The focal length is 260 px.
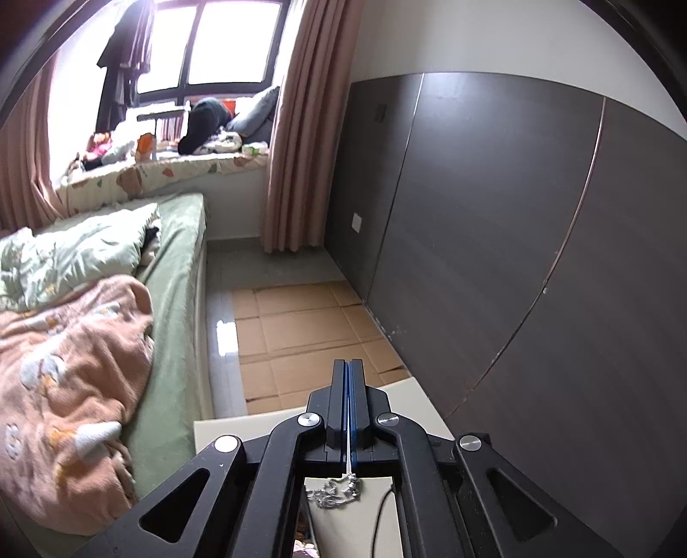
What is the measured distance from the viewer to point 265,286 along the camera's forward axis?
1423mm

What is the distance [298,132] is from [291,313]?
3.254 feet

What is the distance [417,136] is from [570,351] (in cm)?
90.9

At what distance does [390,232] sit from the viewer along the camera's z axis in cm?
113.7

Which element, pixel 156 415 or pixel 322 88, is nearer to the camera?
pixel 156 415

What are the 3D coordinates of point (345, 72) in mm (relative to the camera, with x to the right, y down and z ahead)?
(-3, -1277, 1090)

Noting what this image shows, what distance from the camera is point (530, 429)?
1.832ft

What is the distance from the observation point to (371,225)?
4.163 ft

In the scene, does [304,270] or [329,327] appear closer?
[329,327]

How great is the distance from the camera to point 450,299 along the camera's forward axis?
0.854 metres

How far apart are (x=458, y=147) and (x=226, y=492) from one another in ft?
3.095

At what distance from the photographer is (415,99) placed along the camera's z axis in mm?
822

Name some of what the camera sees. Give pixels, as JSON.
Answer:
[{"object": "fine silver chain", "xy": [351, 489]}]

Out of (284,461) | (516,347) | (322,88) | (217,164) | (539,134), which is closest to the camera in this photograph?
(284,461)

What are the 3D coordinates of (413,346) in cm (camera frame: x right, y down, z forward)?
(28.1, 19.9, 106.4)

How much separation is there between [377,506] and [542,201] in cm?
74.2

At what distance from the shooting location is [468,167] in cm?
69.4

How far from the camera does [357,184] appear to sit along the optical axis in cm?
133.4
